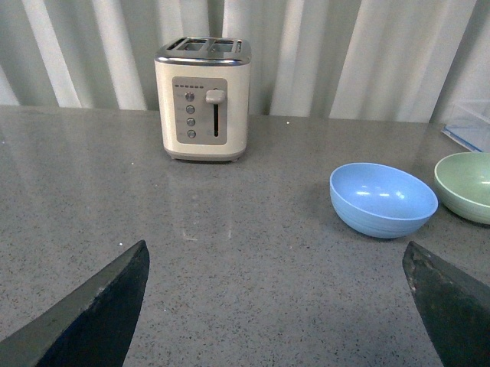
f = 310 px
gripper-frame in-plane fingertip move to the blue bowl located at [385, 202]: 19.5 centimetres to the right / 17.0 centimetres down
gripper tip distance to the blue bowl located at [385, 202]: 39.1 centimetres
